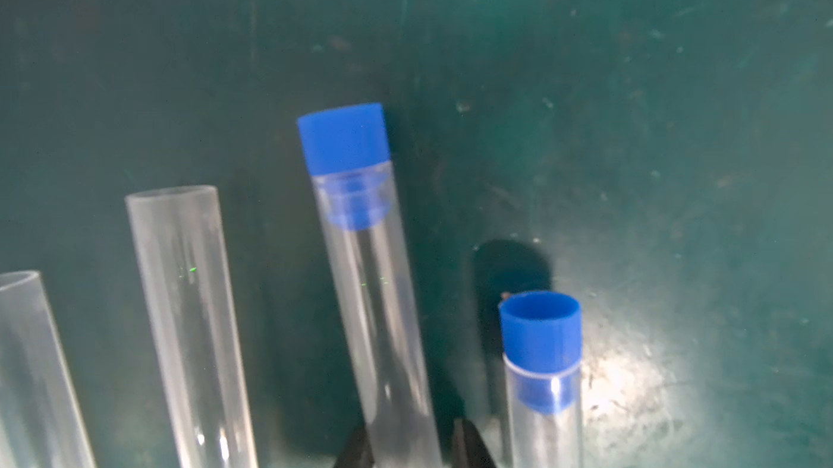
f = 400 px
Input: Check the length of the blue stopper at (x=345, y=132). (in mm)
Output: about 15 mm
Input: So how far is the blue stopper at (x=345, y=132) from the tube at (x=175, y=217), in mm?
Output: about 37 mm
